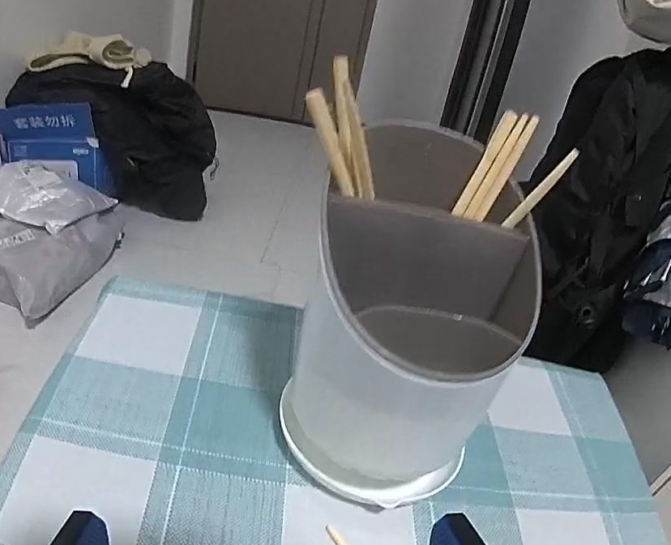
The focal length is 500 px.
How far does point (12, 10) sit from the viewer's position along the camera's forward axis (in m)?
0.982

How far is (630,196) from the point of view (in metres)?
0.470

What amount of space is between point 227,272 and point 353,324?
40.48 inches

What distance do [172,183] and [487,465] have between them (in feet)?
3.846

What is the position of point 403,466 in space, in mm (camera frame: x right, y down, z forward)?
(36, 97, 239)

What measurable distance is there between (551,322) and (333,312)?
1.337ft

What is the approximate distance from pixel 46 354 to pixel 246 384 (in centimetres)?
72.0

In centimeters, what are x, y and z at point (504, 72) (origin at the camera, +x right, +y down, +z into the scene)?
(34.4, -41.8, 91.9)

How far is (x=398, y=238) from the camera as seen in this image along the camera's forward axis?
0.241 meters

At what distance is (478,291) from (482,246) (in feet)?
0.080

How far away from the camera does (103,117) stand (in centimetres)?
108.3

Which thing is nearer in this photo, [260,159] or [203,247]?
[203,247]

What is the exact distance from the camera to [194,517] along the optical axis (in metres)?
0.221

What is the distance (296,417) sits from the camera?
0.266 m

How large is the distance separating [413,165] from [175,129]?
1.118 m

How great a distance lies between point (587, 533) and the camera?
26.7 cm

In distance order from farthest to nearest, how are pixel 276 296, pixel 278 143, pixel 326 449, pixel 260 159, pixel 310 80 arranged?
pixel 310 80
pixel 278 143
pixel 260 159
pixel 276 296
pixel 326 449

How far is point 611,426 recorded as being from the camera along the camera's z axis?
14.50 inches

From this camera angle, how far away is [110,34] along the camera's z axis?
1602mm

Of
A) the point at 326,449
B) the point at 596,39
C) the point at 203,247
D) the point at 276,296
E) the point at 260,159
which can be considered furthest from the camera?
the point at 260,159

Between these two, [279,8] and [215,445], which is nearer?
[215,445]

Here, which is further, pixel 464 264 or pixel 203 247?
pixel 203 247

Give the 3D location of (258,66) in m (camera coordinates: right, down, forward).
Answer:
(-0.350, -1.066, 2.381)
